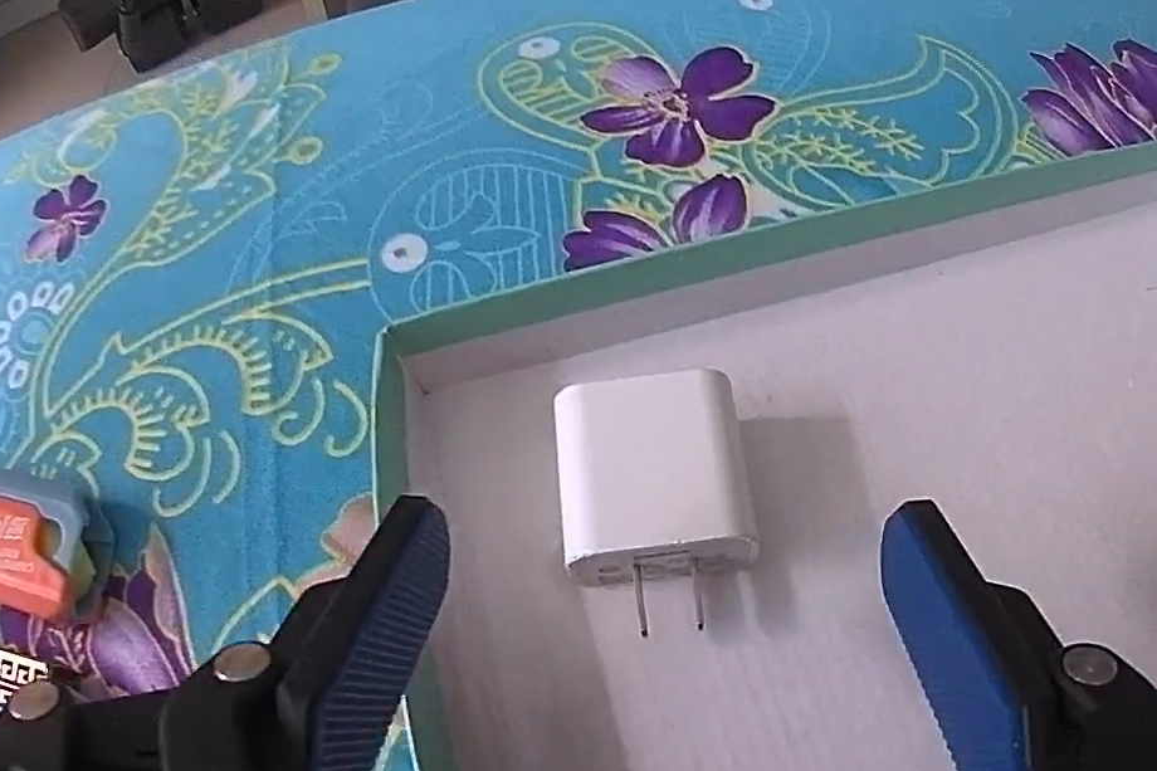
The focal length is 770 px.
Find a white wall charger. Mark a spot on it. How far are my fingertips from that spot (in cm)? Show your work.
Where the fingertips would meet: pixel (657, 504), depth: about 13.1 cm
White wall charger: pixel (654, 481), depth: about 16.2 cm
Ahead = object depth - fingertip depth = 16.2 - 13.1 = 3.1 cm
Right of the fingertips: about -0.1 cm
Down from the fingertips: about 0.3 cm
Distance = sqrt(ahead^2 + right^2 + down^2) = sqrt(3.1^2 + (-0.1)^2 + 0.3^2) = 3.1 cm
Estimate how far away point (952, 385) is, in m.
0.20
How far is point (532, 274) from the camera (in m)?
0.23
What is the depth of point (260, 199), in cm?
24.4
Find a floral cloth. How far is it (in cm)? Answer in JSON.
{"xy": [457, 122], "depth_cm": 26.4}
